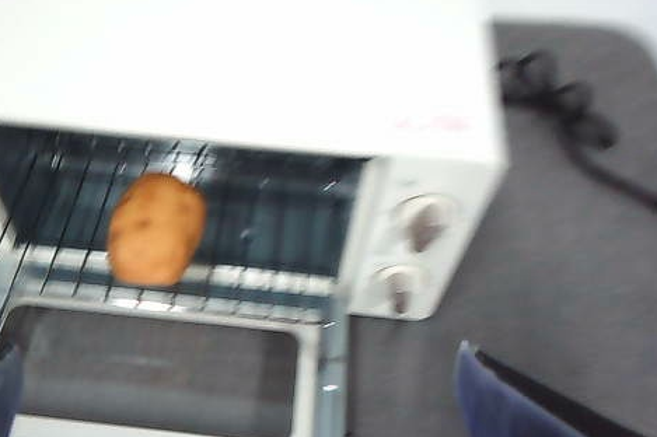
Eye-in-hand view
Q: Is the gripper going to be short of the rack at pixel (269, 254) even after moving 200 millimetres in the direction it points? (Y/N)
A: Y
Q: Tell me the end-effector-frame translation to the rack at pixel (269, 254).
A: Right: 17 millimetres / down: 132 millimetres / forward: 372 millimetres
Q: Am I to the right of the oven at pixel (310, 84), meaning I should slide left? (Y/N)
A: N
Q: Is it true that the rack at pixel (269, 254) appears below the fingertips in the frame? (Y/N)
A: N
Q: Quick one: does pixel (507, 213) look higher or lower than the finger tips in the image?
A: Higher
